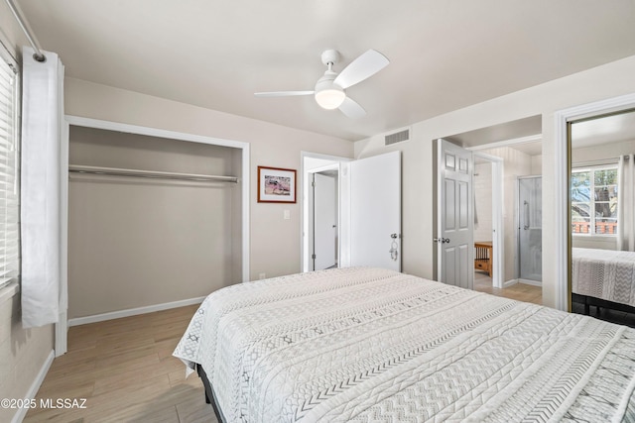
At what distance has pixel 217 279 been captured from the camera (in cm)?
391

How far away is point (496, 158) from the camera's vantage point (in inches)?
166

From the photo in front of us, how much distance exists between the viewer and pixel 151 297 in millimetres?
3434

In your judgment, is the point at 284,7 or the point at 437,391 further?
the point at 284,7

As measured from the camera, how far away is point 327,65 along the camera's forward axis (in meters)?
2.02

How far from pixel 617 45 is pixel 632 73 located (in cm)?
32

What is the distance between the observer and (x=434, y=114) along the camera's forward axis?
3.18 metres

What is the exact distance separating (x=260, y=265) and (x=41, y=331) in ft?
6.35

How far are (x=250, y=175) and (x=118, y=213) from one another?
1.60 m

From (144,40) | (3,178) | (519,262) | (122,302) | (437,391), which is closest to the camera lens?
(437,391)

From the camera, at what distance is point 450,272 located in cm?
326

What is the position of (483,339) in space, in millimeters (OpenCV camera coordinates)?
(701, 540, 1158)

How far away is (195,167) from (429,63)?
3.07 meters

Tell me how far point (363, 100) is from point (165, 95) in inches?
78.6

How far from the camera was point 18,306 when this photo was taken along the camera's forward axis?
5.32ft

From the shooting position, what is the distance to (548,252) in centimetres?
239

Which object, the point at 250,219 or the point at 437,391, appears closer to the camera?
the point at 437,391

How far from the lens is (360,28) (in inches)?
66.9

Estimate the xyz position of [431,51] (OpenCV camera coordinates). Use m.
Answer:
(0.81, -1.14, 1.95)

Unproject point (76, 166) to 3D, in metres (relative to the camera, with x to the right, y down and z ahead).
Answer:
(-2.45, -0.45, 2.79)

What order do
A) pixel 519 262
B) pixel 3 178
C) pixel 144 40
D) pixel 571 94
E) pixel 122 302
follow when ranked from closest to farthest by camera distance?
pixel 3 178 < pixel 144 40 < pixel 571 94 < pixel 122 302 < pixel 519 262

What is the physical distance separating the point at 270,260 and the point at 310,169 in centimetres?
226
